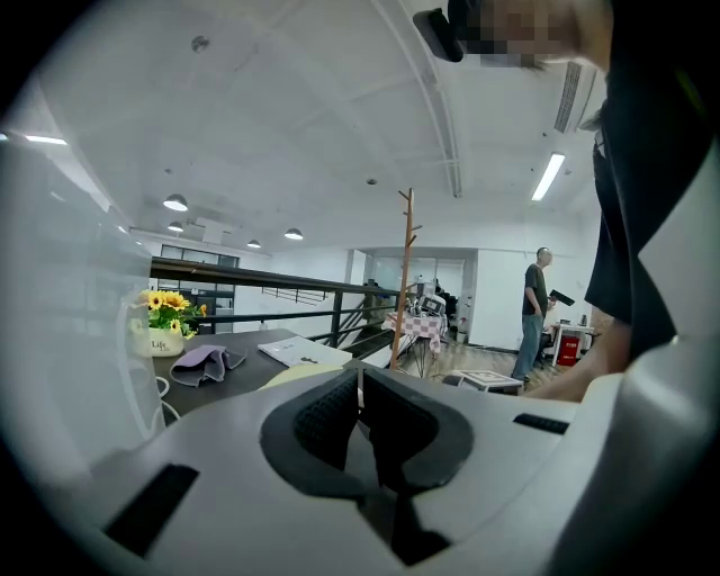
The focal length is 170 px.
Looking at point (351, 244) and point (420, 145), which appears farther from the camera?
point (351, 244)

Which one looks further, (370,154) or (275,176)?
(275,176)

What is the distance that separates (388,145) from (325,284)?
2.984 metres

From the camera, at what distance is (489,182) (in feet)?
9.025

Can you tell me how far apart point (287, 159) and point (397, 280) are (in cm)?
418.6

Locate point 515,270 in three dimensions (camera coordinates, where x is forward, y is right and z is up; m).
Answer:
(2.860, 3.308, 0.377)

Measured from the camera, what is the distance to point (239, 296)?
6.606 metres

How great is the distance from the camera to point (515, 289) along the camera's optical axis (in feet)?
9.372

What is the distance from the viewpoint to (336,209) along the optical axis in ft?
16.160

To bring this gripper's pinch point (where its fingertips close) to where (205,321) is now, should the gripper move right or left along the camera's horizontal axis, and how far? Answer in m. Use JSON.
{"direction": "left", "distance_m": 0.671}

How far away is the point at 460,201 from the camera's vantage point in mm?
3393

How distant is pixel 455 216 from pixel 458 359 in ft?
10.070

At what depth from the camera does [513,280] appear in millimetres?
2882

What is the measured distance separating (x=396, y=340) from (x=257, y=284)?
33.95 inches

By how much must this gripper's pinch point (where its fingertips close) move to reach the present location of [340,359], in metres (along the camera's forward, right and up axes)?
(0.407, -0.069, -0.173)

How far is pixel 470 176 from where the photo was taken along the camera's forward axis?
2761 millimetres

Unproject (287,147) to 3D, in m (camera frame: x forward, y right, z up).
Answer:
(2.634, -1.405, 2.751)

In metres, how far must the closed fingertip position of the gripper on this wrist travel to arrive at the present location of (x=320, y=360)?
0.434

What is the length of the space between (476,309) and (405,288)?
321.6 centimetres

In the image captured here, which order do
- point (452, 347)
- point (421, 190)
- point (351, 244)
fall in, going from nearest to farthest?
point (452, 347)
point (421, 190)
point (351, 244)

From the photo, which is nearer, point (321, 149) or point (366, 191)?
point (321, 149)

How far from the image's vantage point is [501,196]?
2.925 metres

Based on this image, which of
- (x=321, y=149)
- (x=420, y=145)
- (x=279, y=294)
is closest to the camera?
(x=420, y=145)

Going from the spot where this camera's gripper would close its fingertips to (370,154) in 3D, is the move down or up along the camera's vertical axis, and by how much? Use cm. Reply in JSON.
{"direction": "up", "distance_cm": 264.0}

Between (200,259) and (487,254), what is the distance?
8384 millimetres

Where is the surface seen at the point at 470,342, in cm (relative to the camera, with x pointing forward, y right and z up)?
(329.2, 246.0, -120.2)

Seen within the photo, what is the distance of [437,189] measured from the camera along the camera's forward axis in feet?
11.640
